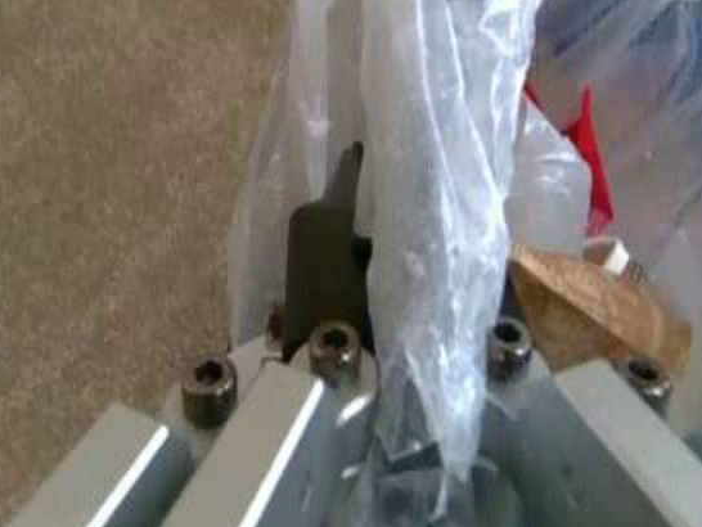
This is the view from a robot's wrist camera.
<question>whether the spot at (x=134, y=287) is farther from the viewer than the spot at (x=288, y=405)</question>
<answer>Yep.</answer>
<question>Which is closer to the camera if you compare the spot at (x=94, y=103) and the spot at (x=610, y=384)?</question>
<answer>The spot at (x=610, y=384).</answer>
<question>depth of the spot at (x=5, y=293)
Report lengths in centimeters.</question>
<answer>Roughly 35.1 centimeters.</answer>
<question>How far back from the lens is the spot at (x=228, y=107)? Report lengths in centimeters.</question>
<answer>Roughly 41.5 centimeters.</answer>
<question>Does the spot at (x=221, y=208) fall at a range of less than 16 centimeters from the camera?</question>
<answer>Nope.</answer>
